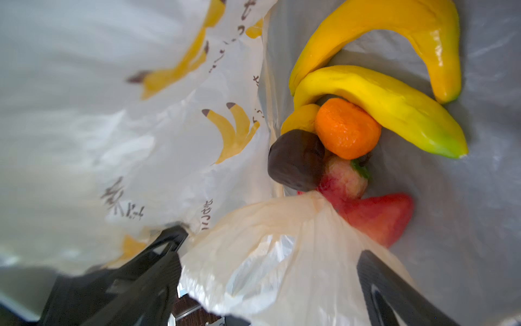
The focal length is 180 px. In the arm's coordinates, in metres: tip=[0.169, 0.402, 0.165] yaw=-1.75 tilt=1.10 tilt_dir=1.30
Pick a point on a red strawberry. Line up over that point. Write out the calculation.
Red strawberry: pixel (380, 214)
Where the gripper would land: (422, 191)
Error right in the image: about -0.009 m
Error up in the image: about -0.017 m
Image right, in the arm's axes = (cos(yaw), sin(yaw)) = (cos(-1.75), sin(-1.75)) = (-0.178, -0.984)
Image up, in the arm's axes = (-sin(yaw), cos(yaw)) = (0.984, -0.178)
Move = error right * image right + error up * image up = -0.009 * (-0.178, -0.984) + (-0.017) * (0.984, -0.178) = (-0.015, 0.012) m
New position = tip + move = (0.169, 0.402) + (-0.015, 0.012) = (0.154, 0.414) m
Distance to move = sqrt((-0.015)^2 + 0.012^2) = 0.019 m
Lined up to begin with (within 0.02 m)? 0.019 < 0.02, so yes
